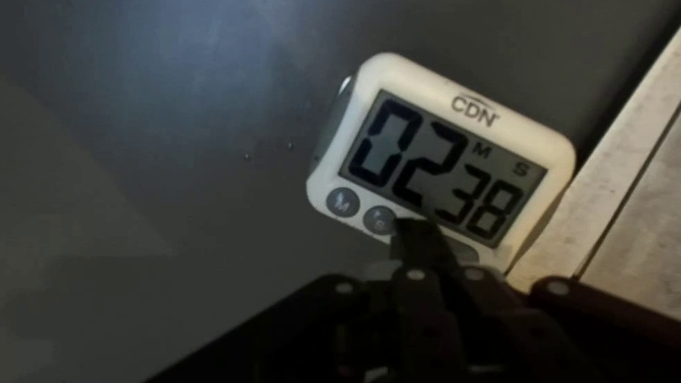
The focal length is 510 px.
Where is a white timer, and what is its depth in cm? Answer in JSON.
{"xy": [431, 154], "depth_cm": 17.4}
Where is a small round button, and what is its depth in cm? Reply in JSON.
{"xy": [341, 201], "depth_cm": 18.0}
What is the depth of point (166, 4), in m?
0.196
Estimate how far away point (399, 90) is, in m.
0.167
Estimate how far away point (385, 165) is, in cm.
17.7
